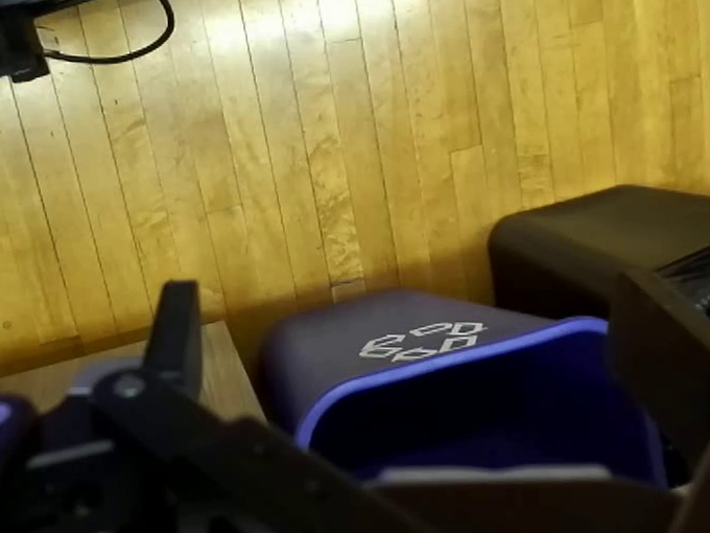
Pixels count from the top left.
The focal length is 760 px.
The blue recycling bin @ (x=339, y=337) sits 39.7 in from the camera.
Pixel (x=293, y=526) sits 3.1 in from the camera.
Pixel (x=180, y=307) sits 5.5 in from the camera.
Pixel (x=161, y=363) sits 4.7 in from the camera.
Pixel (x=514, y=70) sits 49.6 in from the camera.
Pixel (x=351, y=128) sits 47.3 in from the camera.
